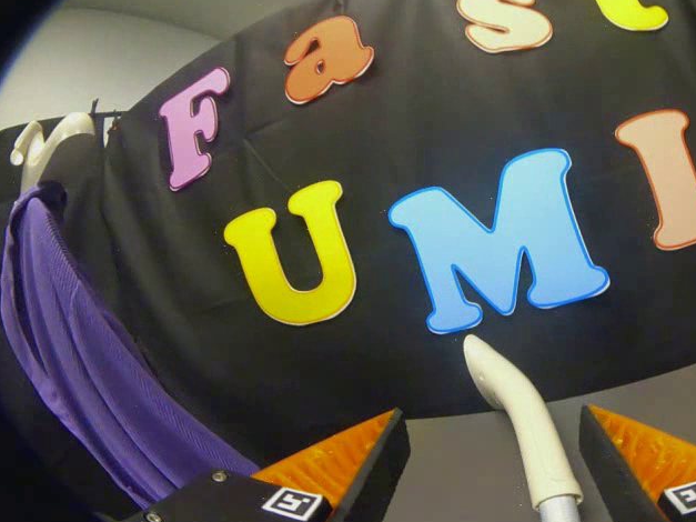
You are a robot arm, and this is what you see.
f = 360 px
Distance of the spot at (330,213) from the lens?

76.0 centimetres

Distance of the spot at (572,108) from the lens?

51.7 centimetres

Distance of the spot at (401,217) from the lens?

69.8 centimetres

